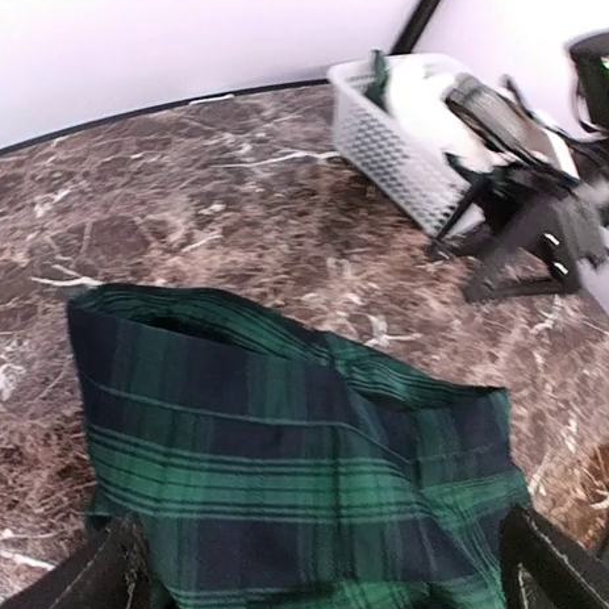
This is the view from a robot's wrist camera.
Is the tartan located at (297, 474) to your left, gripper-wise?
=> yep
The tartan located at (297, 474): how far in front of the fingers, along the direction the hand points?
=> about 12.2 centimeters
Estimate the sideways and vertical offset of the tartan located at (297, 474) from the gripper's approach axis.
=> 1.3 centimeters to the left; 10.5 centimeters down
